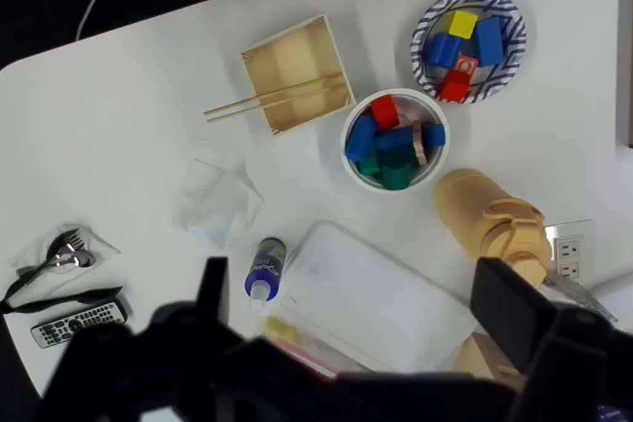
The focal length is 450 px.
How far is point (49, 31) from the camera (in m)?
1.53
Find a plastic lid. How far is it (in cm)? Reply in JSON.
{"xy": [259, 290], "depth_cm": 64.3}
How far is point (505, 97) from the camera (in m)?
0.66
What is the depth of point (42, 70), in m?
0.74
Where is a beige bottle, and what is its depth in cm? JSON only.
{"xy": [492, 221], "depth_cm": 52.5}
